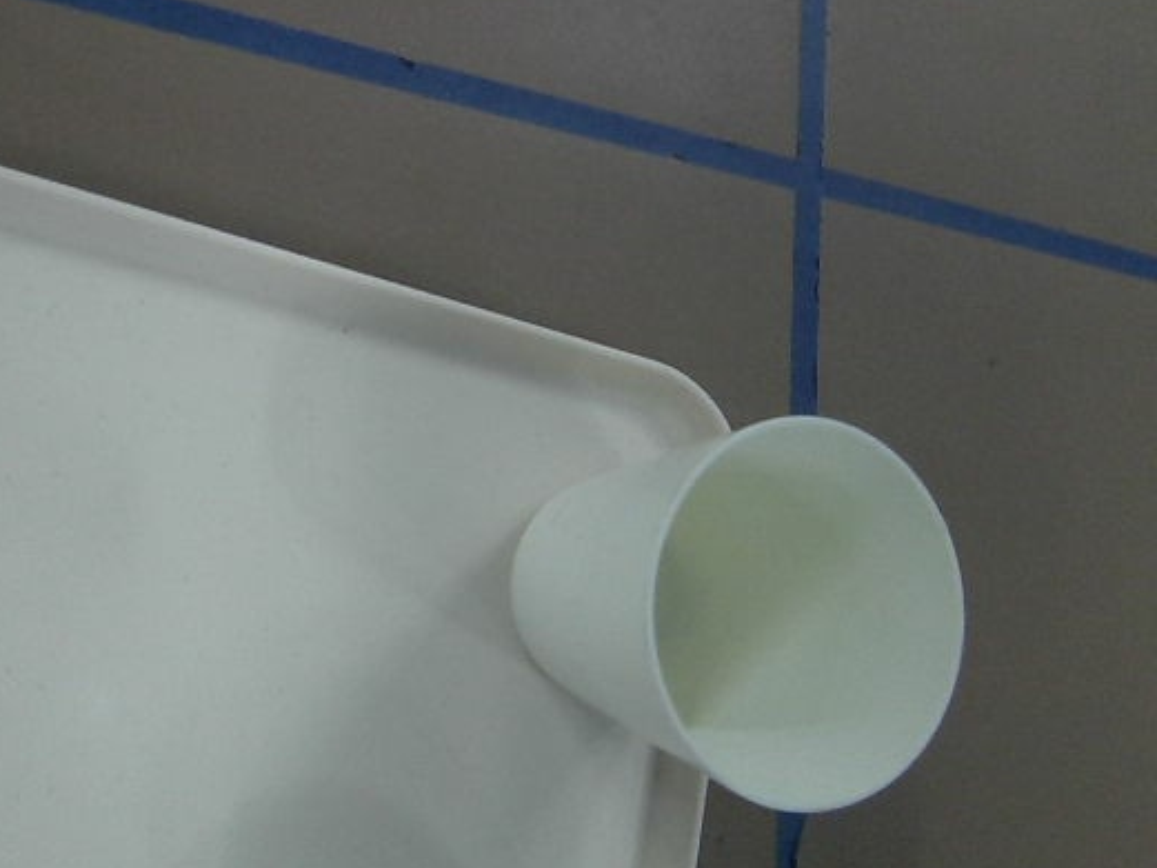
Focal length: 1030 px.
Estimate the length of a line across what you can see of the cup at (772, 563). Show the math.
Physical span ≈ 7.6 cm
Edges: (658, 744), (857, 429)
Span in the image = √((857 − 658)² + (744 − 429)²) = 373 px
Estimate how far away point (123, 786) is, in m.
0.231
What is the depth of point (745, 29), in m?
0.324
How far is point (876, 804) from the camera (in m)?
0.308
